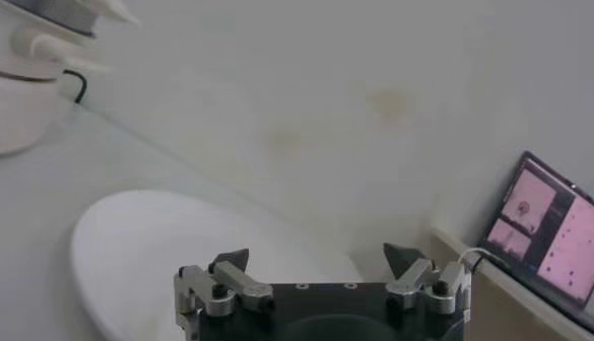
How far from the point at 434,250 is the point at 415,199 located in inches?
4.88

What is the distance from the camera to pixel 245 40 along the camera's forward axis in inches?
25.54

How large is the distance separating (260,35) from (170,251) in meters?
0.464

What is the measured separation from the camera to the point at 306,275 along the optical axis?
19.66 inches

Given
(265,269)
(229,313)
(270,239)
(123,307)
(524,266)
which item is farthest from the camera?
(524,266)

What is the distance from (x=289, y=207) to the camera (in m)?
0.712

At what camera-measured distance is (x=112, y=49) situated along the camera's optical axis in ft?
2.037

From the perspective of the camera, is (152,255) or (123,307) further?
(152,255)

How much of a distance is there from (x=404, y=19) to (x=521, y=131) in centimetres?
37.5

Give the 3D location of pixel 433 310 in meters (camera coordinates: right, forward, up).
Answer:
(0.062, 0.150, -0.064)

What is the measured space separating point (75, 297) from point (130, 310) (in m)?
0.039

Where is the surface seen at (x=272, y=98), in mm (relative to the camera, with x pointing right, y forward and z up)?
(-48, 671, 142)

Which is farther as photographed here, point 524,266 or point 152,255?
point 524,266

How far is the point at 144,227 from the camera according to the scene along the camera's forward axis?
34.7 cm

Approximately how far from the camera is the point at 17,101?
1.030 ft

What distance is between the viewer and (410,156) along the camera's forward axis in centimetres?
72.9

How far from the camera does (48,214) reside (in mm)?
304

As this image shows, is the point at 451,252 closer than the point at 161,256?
No

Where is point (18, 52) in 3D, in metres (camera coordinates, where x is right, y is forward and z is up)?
(-0.237, 0.289, 0.101)

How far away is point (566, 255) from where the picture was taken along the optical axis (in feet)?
2.557

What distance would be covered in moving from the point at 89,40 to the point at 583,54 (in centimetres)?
95.1

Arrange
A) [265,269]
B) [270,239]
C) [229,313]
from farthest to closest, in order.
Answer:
[270,239] → [265,269] → [229,313]

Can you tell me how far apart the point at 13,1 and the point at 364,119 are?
0.568m
